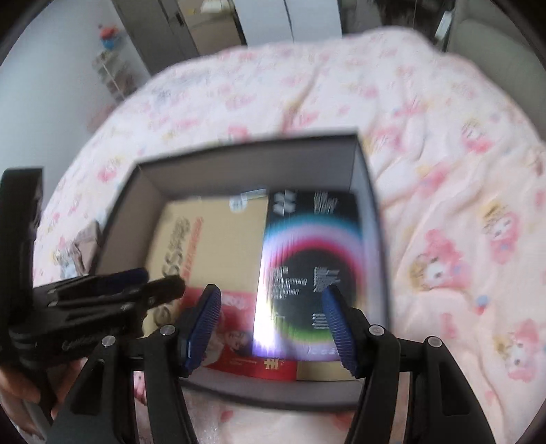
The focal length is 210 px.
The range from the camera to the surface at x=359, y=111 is 35 cm.
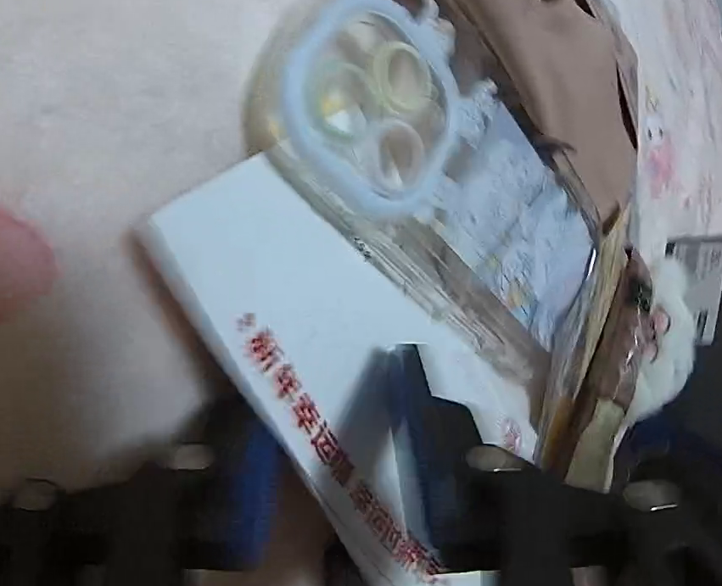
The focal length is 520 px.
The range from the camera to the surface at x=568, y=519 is 7 cm.
